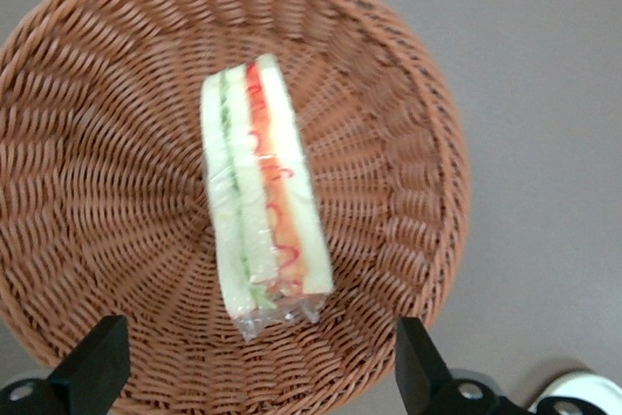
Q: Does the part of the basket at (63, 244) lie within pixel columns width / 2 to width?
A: no
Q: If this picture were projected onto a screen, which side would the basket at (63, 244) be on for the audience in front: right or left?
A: left
